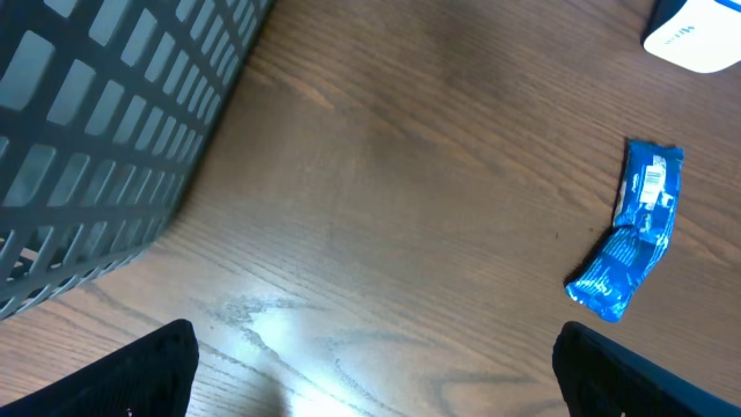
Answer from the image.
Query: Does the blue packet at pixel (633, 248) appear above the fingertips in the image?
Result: Yes.
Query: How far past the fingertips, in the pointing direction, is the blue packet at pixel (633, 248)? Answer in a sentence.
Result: Moving straight along its axis, the tool tip reaches the level of the blue packet at pixel (633, 248) after 0.242 m.
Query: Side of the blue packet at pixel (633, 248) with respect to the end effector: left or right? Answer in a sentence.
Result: Aligning the TCP with the blue packet at pixel (633, 248) requires a shift to the right.
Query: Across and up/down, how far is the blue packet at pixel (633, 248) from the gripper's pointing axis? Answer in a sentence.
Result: To line the gripper up with the blue packet at pixel (633, 248) in its own frame, it should move 0.257 m right and 0.124 m down.
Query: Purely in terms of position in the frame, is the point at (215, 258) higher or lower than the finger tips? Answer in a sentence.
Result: The point at (215, 258) is higher in the frame.
